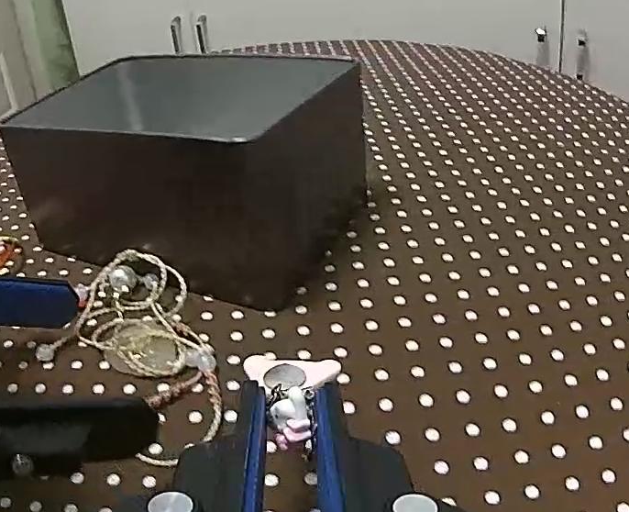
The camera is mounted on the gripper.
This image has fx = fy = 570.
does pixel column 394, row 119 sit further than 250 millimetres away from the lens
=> Yep
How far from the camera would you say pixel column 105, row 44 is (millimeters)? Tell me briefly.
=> Its depth is about 1251 millimetres.
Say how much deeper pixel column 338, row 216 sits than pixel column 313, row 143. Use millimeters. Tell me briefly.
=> It's 33 millimetres farther away.
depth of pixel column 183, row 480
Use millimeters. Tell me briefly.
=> Estimated at 88 millimetres.
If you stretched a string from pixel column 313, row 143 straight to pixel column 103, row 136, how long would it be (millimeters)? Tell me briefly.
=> Just about 77 millimetres.
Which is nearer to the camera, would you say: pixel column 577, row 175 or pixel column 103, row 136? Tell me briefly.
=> I'd say pixel column 103, row 136.
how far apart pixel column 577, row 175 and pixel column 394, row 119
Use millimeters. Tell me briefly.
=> It comes to 124 millimetres.
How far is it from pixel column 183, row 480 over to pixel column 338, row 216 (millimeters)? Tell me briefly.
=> ~164 millimetres
